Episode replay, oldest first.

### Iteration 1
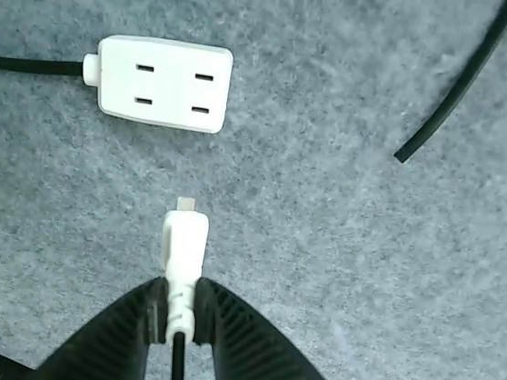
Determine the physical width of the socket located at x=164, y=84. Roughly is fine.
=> around 3 centimeters

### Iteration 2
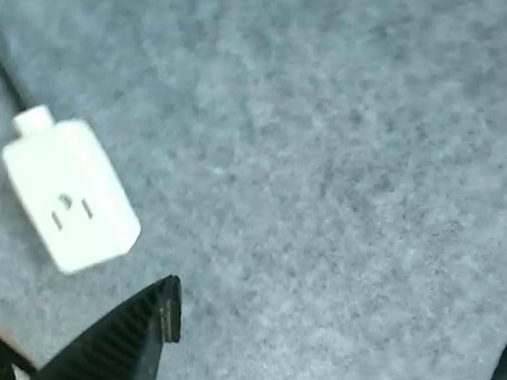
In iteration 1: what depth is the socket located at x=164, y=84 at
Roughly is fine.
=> around 16 centimeters
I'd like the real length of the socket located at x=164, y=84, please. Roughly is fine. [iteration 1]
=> around 6 centimeters
